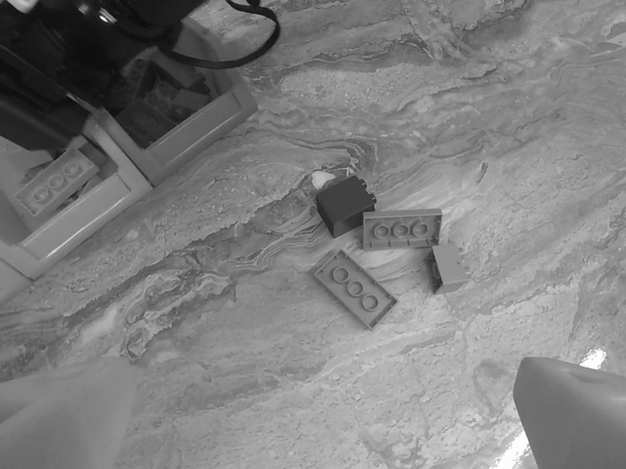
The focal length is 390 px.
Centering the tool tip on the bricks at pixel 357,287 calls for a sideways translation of 3 centimetres right.
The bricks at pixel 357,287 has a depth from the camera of 31 centimetres.
